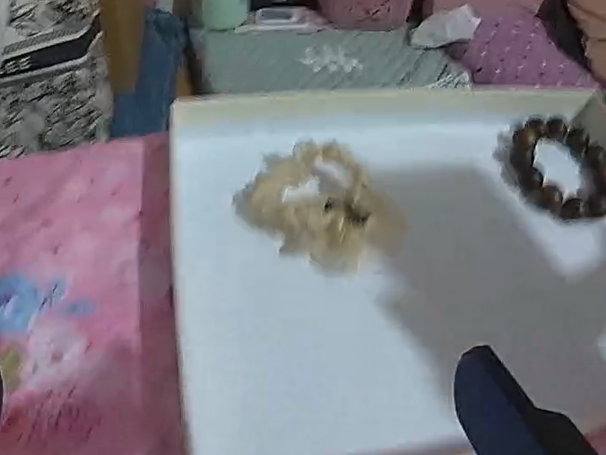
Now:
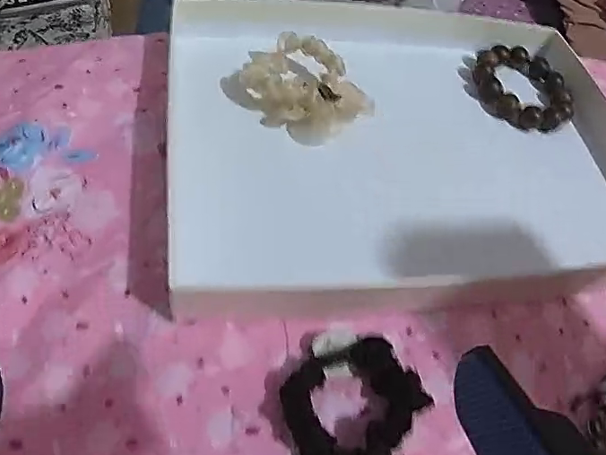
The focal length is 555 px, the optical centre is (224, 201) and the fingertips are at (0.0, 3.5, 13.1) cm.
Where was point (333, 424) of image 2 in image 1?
out of view
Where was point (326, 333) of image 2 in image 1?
out of view
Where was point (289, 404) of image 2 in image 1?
out of view
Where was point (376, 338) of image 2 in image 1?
out of view
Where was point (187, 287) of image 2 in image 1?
out of view
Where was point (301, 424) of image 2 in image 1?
out of view
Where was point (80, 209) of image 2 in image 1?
[86, 376]
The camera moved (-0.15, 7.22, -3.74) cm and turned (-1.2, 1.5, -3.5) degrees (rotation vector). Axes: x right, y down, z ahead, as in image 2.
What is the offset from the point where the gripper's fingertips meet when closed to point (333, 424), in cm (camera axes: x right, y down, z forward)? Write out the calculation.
Match in image 1: out of view, so can't triangulate
Depth by eye ≈ 22.8 cm
Right of the camera ≈ 4.8 cm
Down from the camera ≈ 9.8 cm
Offset = (right, down, depth) - fingertips = (4.8, 9.8, 22.8) - (0.0, 3.5, 13.1) = (4.8, 6.3, 9.7) cm
Between the fingers? no
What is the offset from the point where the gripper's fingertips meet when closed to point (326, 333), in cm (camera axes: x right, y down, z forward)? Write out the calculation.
Match in image 1: out of view, so can't triangulate
Depth by eye ≈ 25.6 cm
Right of the camera ≈ 4.9 cm
Down from the camera ≈ 6.3 cm
Offset = (right, down, depth) - fingertips = (4.9, 6.3, 25.6) - (0.0, 3.5, 13.1) = (4.9, 2.8, 12.5) cm
Between the fingers? no
